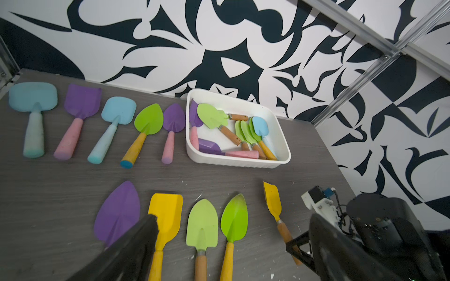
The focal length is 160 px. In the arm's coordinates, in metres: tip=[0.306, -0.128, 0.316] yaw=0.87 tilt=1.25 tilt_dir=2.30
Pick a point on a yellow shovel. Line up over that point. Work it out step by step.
Yellow shovel: pixel (166, 204)
Spot straight below the gripper: (167, 271)
Error right in the picture ≈ -0.031 m
Error up in the picture ≈ 0.103 m
Picture right, in the arm's axes = (cos(yaw), sin(yaw)) = (cos(0.87), sin(0.87)) = (0.645, 0.764)
Picture up, in the arm's axes = (-sin(yaw), cos(yaw)) = (-0.764, 0.645)
Move = error right × picture right + error up × picture up = -0.031 × (0.645, 0.764) + 0.103 × (-0.764, 0.645) = (-0.099, 0.043) m
New position = tip + move = (0.306, -0.128) + (-0.099, 0.043) = (0.207, -0.085) m
Distance to move = √((-0.099)² + 0.043²) = 0.108 m
Lined up already (within 0.02 m)? 0.108 ≥ 0.02, so no
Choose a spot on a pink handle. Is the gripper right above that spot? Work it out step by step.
Pink handle: pixel (63, 153)
Spot straight below the gripper: (167, 271)
Error right in the picture ≈ -0.246 m
Error up in the picture ≈ 0.159 m
Picture right, in the arm's axes = (cos(yaw), sin(yaw)) = (cos(0.87), sin(0.87)) = (0.645, 0.764)
Picture up, in the arm's axes = (-sin(yaw), cos(yaw)) = (-0.764, 0.645)
Move = error right × picture right + error up × picture up = -0.246 × (0.645, 0.764) + 0.159 × (-0.764, 0.645) = (-0.280, -0.085) m
New position = tip + move = (0.306, -0.128) + (-0.280, -0.085) = (0.026, -0.213) m
Distance to move = √((-0.280)² + (-0.085)²) = 0.293 m
Lined up (within 0.02 m)? 0.293 ≥ 0.02, so no
